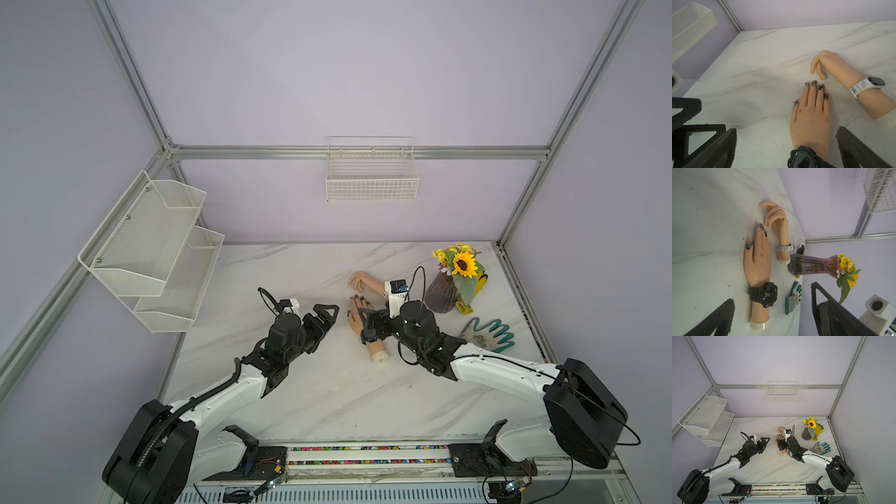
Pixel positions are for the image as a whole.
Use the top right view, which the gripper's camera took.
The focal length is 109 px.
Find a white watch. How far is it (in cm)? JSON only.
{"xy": [867, 86], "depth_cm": 18.9}
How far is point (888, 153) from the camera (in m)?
0.18
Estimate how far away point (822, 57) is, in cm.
25.5
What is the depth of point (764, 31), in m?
0.60
